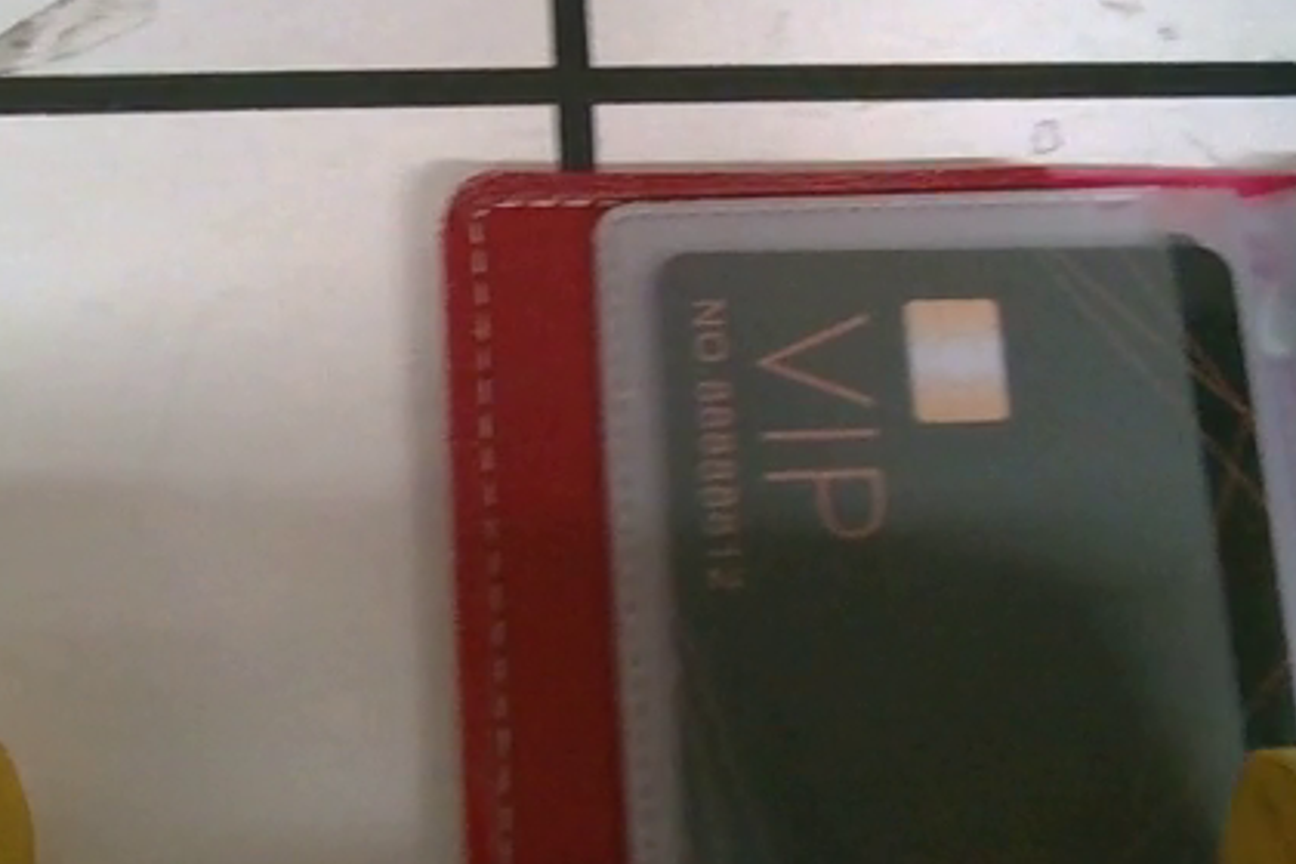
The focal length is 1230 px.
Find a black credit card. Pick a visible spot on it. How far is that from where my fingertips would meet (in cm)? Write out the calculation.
Where the fingertips would meet: at (626, 806), depth ≈ 9.4 cm
Black credit card: at (979, 646), depth ≈ 10.5 cm
Forward = object depth − fingertip depth = 10.5 − 9.4 = 1.1 cm
Right of the fingertips ≈ 3.0 cm
Down from the fingertips ≈ -1.0 cm
Straight-line distance = √(forward² + right² + down²) = √(1.1² + 3.0² + (-1.0)²) = 3.3 cm
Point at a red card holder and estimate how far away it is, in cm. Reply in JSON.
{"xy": [535, 587], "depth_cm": 10.6}
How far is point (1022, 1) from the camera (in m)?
0.127
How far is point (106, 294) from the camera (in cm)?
11.2
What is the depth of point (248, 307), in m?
0.113
